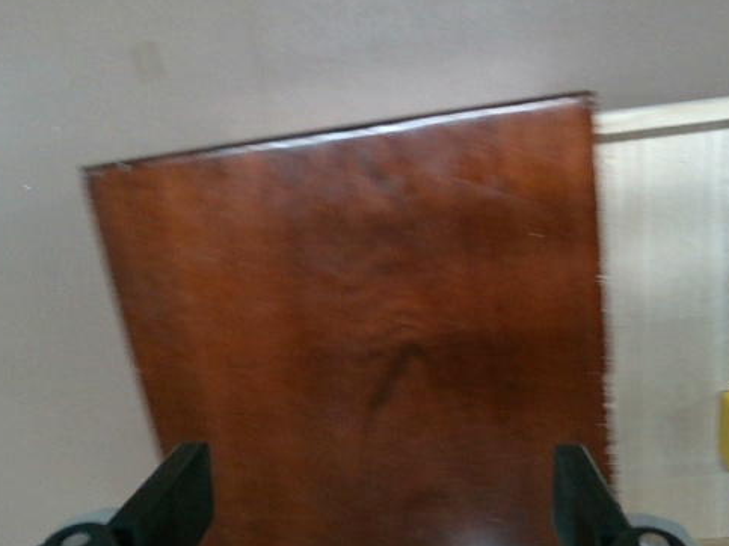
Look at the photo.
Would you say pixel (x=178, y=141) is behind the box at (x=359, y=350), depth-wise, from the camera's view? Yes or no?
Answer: yes
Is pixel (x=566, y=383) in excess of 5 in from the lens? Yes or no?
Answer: yes
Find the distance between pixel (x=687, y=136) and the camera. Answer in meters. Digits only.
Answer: 0.447
